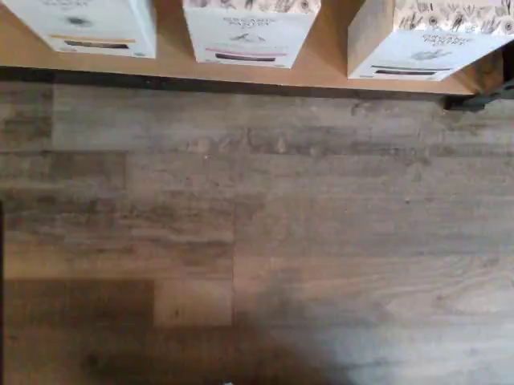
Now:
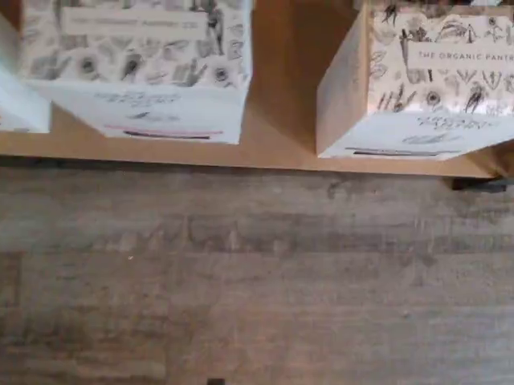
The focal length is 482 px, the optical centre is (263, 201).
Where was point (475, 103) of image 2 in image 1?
[458, 24]
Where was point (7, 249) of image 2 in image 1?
[116, 148]
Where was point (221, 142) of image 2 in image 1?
[279, 65]
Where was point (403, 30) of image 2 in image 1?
out of view
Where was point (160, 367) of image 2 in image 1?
[229, 235]
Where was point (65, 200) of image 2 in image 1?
[158, 114]
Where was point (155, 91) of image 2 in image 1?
[262, 16]
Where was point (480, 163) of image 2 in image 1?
[465, 84]
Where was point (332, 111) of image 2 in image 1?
[363, 38]
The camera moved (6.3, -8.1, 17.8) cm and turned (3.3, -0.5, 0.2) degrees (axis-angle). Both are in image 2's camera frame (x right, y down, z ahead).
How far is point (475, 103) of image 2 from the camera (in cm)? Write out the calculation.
Match in image 1: (458, 24)
Lens distortion: small
Corrected for the turn = (458, 24) rotated by (-3.3, 0.5, -0.2) degrees = (459, 54)
Parallax in y = 54 - 103 = -49 px
Pixels from centre = 54 - 201 = -147 px
Depth = (focal length · move down - pixels from centre · move ahead) / parallax = (482 · (-8.1) - (-147) · 17.8) / (-49) = (-3904.2 - (-2616.6)) / (-49) = -1287.6 / (-49) = 26.3 cm
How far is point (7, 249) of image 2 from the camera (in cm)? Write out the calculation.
Match in image 1: (116, 148)
Lens distortion: small
Corrected for the turn = (116, 148) rotated by (-3.3, 0.5, -0.2) degrees = (121, 177)
Parallax in x = 121 - 7 = 114 px
Pixels from centre = 121 - 263 = -142 px
Depth = (focal length · move right - pixels from centre · move ahead) / parallax = (482 · 6.3 - (-142) · 17.8) / 114 = (3036.6 - (-2527.6)) / 114 = 5564.2 / 114 = 48.8 cm
